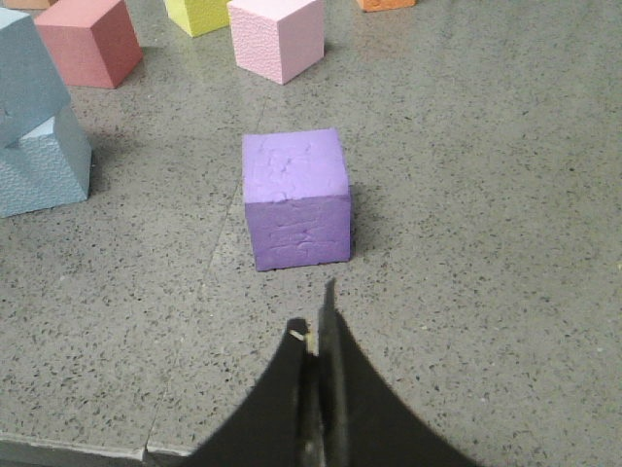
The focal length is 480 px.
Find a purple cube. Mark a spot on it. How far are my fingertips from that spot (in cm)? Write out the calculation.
Where the fingertips would meet: at (320, 353), depth ≈ 11.7 cm
Purple cube: at (296, 189), depth ≈ 25.8 cm
Forward = object depth - fingertip depth = 25.8 - 11.7 = 14.1 cm
Right of the fingertips ≈ -0.9 cm
Down from the fingertips ≈ -5.0 cm
Distance = √(forward² + right² + down²) = √(14.1² + (-0.9)² + (-5.0)²) = 15.0 cm
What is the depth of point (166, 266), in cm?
30.3
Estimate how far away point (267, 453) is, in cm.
6.4
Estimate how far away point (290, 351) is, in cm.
9.4
